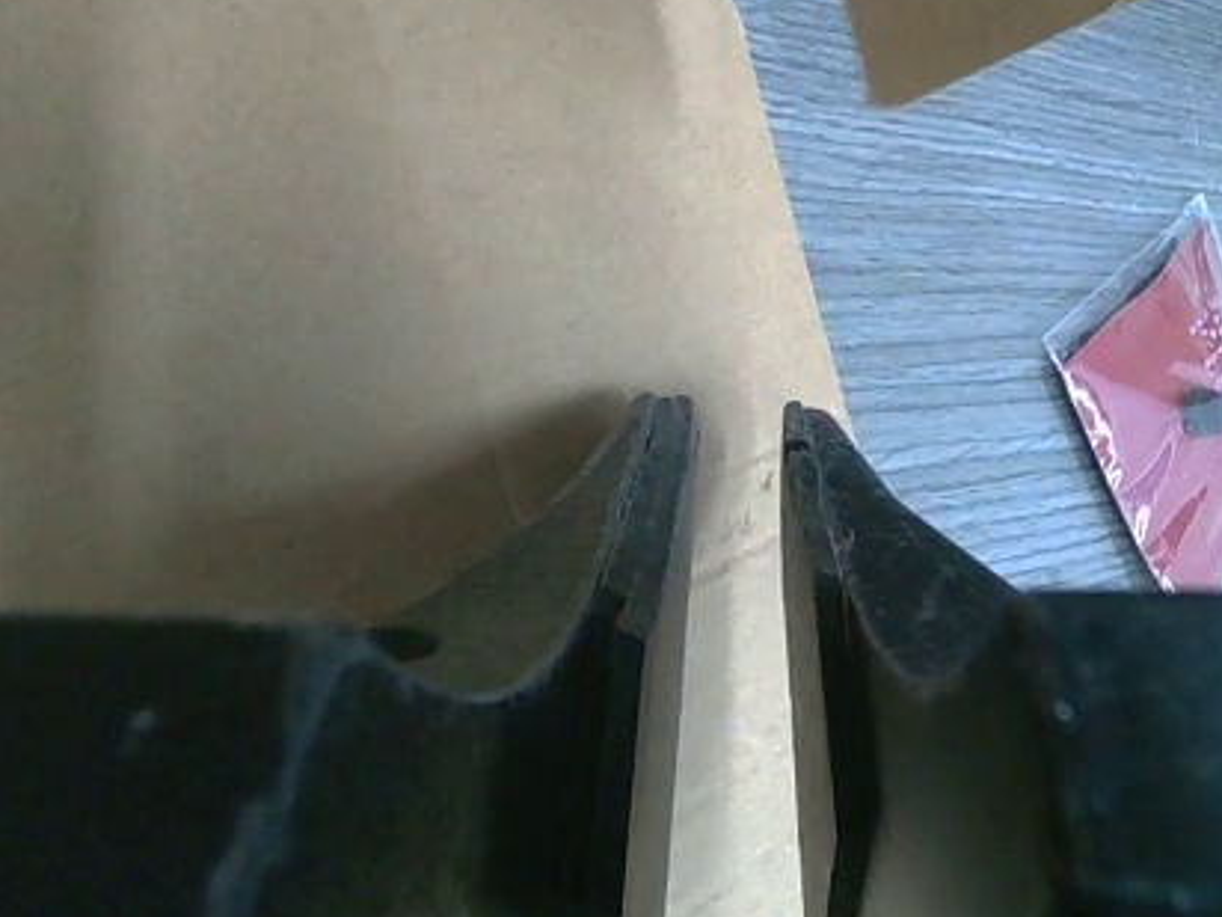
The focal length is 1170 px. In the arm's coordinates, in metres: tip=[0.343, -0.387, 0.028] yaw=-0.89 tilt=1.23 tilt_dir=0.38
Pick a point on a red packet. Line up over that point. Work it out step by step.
Red packet: pixel (1202, 452)
Spot straight below the gripper: (676, 446)
Offset right in the picture ~ 0.126 m
Offset up in the picture ~ 0.006 m
Picture right, in the arm's axes = (cos(yaw), sin(yaw)) = (cos(-0.89), sin(-0.89)) = (0.629, -0.777)
Picture up, in the arm's axes = (-sin(yaw), cos(yaw)) = (0.777, 0.629)
Move = offset right * picture right + offset up * picture up = 0.126 * (0.629, -0.777) + 0.006 * (0.777, 0.629) = (0.084, -0.094) m
New position = tip + move = (0.343, -0.387) + (0.084, -0.094) = (0.427, -0.481) m
Distance to move = sqrt(0.084**2 + (-0.094)**2) = 0.126 m
Lined up before moving (within 0.02 m)? 0.126 >= 0.02, so no
